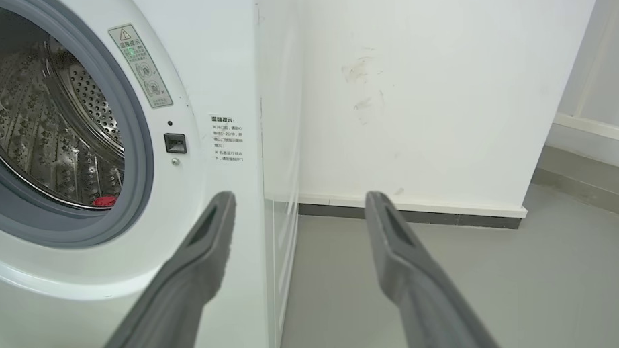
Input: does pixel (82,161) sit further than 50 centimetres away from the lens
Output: Yes
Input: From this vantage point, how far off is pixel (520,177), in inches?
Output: 38.9
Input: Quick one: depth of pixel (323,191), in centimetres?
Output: 106.1
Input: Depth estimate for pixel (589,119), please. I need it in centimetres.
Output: 136.3
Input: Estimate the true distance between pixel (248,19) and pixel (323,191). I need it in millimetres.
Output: 809
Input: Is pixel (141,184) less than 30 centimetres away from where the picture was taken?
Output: No
